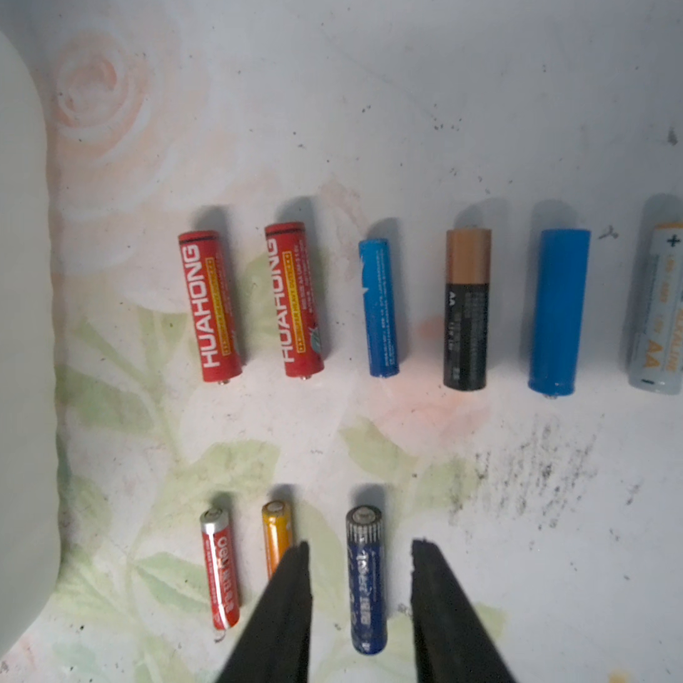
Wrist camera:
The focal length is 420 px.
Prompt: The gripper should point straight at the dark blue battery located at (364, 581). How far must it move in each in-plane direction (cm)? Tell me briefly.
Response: Just 0.6 centimeters to the right and 5.8 centimeters down.

